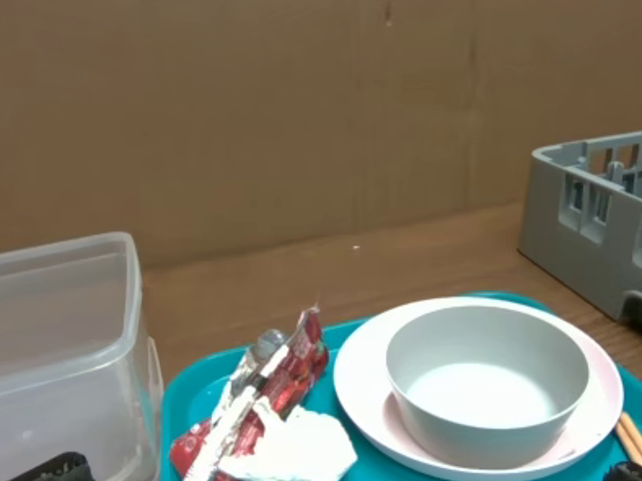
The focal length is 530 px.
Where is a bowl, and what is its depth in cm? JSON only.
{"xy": [488, 364], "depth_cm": 37.6}
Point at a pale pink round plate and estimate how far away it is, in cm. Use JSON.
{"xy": [360, 375], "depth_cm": 37.0}
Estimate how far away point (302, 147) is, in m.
0.583
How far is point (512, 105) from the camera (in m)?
0.625
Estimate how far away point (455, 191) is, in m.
0.657
